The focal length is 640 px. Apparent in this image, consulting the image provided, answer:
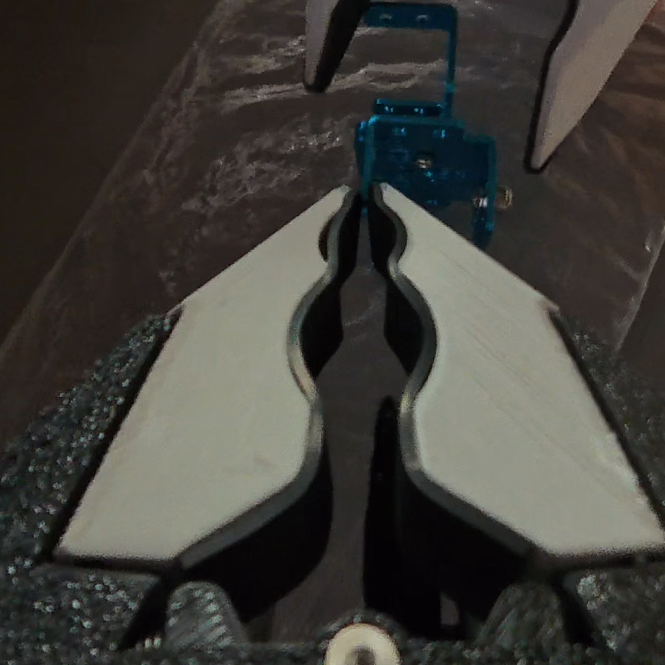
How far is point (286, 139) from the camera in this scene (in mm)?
216

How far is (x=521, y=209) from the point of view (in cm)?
20.3

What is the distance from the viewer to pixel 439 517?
72 mm

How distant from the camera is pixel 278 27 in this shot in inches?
8.77

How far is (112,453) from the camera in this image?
0.08m

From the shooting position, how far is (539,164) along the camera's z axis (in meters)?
0.15
